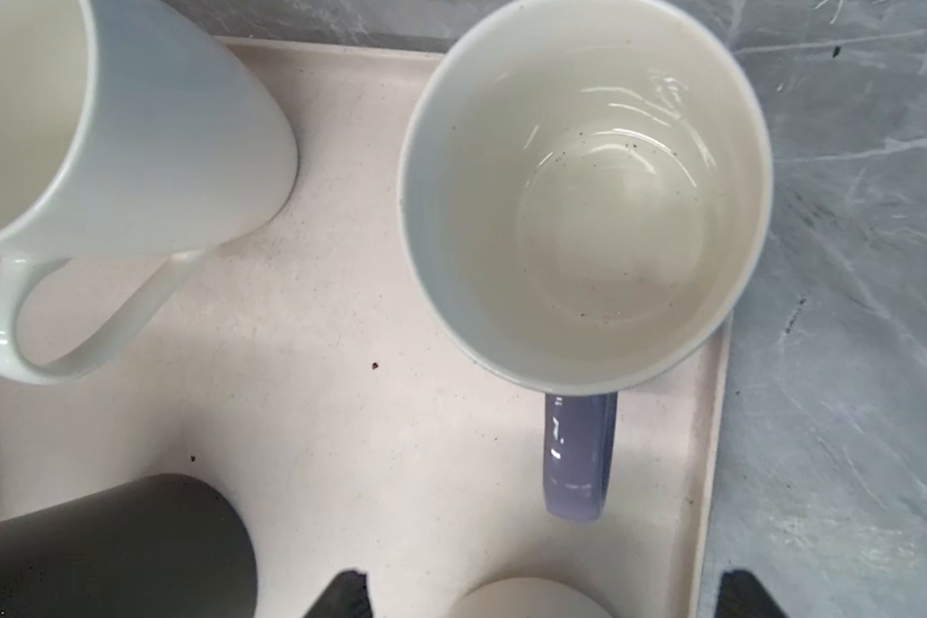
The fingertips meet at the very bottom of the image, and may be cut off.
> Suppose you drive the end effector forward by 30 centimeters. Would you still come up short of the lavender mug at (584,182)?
No
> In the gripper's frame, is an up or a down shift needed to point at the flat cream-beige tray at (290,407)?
Down
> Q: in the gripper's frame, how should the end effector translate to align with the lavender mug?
Right by 1.4 centimeters, up by 0.9 centimeters
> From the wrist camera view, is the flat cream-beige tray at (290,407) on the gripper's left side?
Yes
